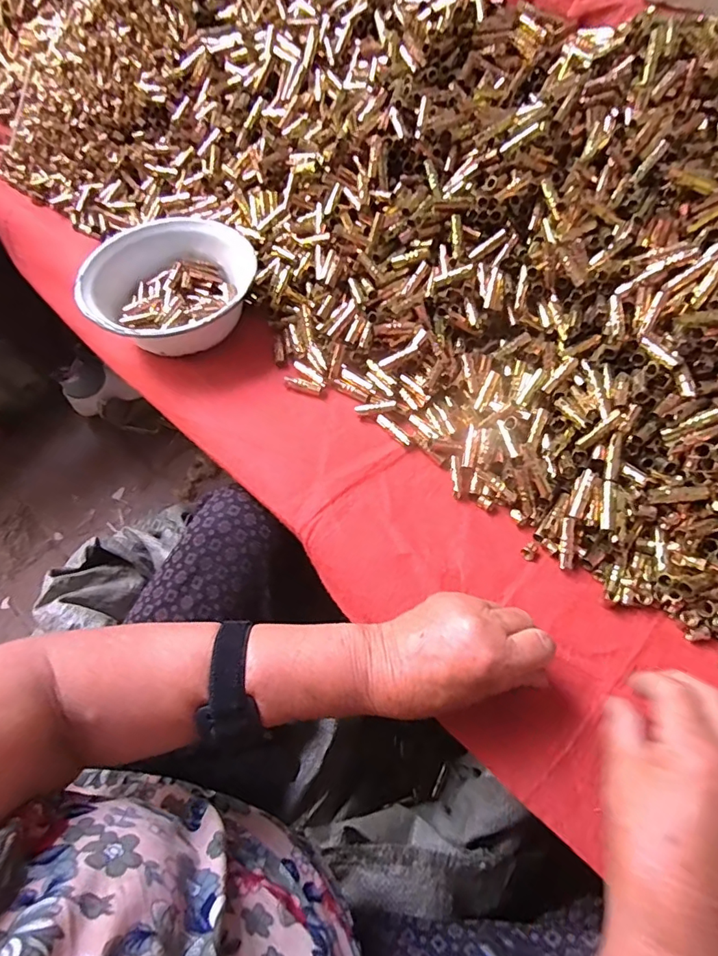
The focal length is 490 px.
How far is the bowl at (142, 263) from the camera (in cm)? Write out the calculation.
Opposite edges: (73, 288), (250, 287)
True size ≈ 19.1 cm
Apparent size = sqrt((250 - 73)^2 + (288 - 287)^2) = 177 px
Depth = focal length * true size / apparent size = 490 * 19.1 / 177 = 52.9 cm
